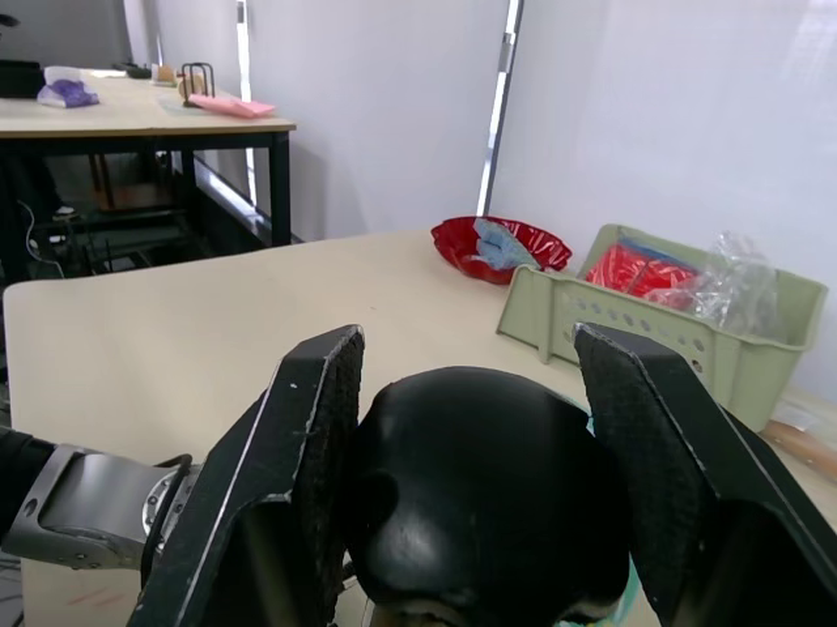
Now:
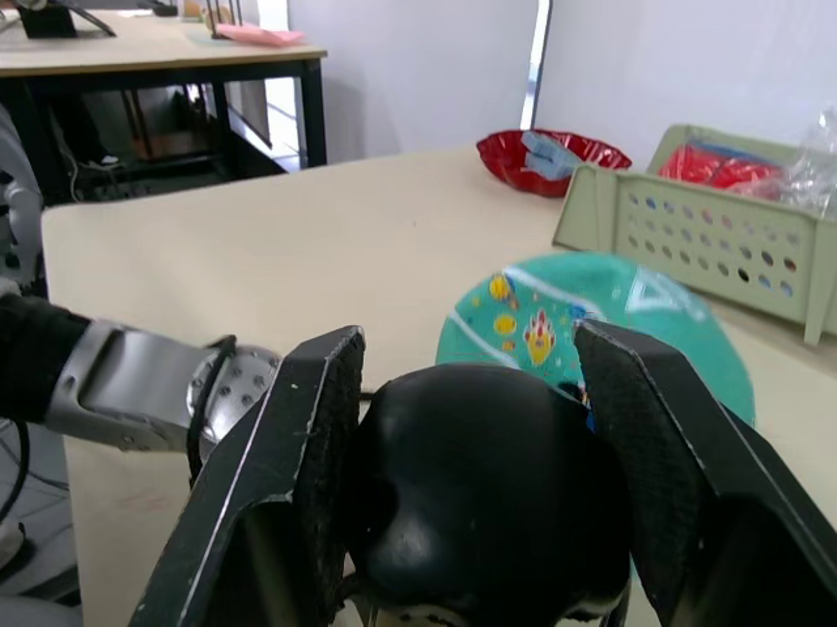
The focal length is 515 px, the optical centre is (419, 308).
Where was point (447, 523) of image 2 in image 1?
on the gripper
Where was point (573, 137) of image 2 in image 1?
[521, 226]
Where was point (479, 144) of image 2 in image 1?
[434, 230]
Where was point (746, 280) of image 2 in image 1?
hidden
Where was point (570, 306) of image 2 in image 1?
hidden
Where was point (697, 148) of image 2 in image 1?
[626, 247]
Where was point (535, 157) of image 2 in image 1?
[486, 244]
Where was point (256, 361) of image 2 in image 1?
hidden
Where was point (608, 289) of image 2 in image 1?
hidden
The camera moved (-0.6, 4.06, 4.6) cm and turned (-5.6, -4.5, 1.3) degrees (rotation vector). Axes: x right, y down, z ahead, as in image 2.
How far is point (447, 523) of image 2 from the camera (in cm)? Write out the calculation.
Same point in image 1: it moves with the camera, so can't triangulate
Estimated depth: about 6.8 cm
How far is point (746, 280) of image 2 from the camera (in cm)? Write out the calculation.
Same point in image 1: hidden, so can't triangulate
Estimated depth: about 47.9 cm
